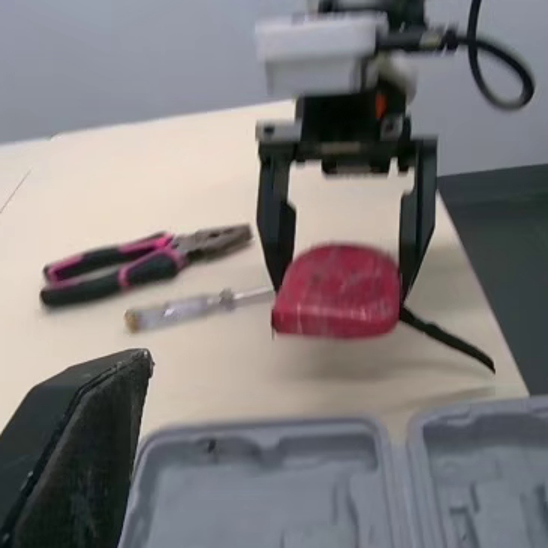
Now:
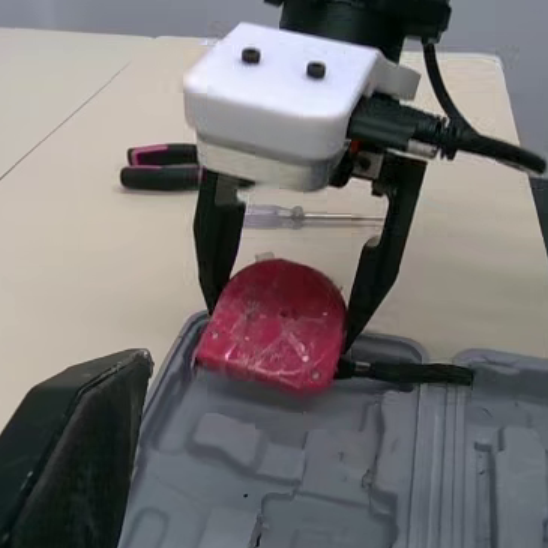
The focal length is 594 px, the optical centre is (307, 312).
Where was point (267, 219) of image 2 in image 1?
[198, 311]
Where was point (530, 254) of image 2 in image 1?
[461, 284]
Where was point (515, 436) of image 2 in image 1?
[487, 491]
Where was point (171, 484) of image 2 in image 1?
out of view
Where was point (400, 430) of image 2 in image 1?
[373, 515]
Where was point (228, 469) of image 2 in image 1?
out of view
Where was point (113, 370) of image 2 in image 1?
on the gripper
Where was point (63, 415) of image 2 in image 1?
on the gripper
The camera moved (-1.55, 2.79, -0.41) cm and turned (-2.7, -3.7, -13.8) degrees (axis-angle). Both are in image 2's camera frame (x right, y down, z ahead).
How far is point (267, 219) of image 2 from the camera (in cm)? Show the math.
Same point in image 1: (198, 311)
Lens distortion: small
Without the rotation = (198, 311) rotated by (2.7, 3.7, 13.8) degrees = (243, 262)
Disparity in y = 262 - 219 = 43 px
Pixels from centre = 262 - 312 = -50 px
Depth = (focal length * move down - pixels from centre * move ahead) / disparity = (594 * 2.79 - (-50) * (-0.41)) / 43 = (1657.26 - 20.5) / 43 = 1636.76 / 43 = 38.1 cm
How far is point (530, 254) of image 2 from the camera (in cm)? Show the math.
Same point in image 1: (461, 284)
Lens distortion: small
Without the rotation = (461, 284) rotated by (2.7, 3.7, 13.8) degrees = (508, 298)
Disparity in y = 298 - 254 = 44 px
Pixels from centre = 298 - 312 = -14 px
Depth = (focal length * move down - pixels from centre * move ahead) / disparity = (594 * 2.79 - (-14) * (-0.41)) / 44 = (1657.26 - 5.74) / 44 = 1651.52 / 44 = 37.5 cm
